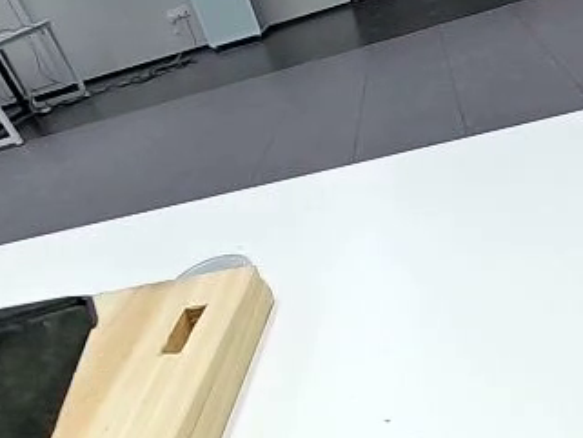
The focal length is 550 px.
Quick sanity check: the point at (x=351, y=224) more than 30 centimetres out from the camera?
Yes.
what depth is the point at (x=418, y=248) at
[centimetres]
31.3
how far the point at (x=115, y=369) from the point at (x=244, y=413)
[centimetres]
7.1
Compare the point at (x=115, y=369) with the point at (x=378, y=177): which one is closer to the camera?
point at (x=115, y=369)
What depth would a depth sensor at the camera report for the point at (x=536, y=155)? [centimetres]
36.2
Taking depth into account, what's the distance between the point at (x=255, y=375) and the point at (x=378, y=177)? [centimetres]
20.3
How far from the camera would you say the point at (x=244, y=413) is? [centimetres]
24.3
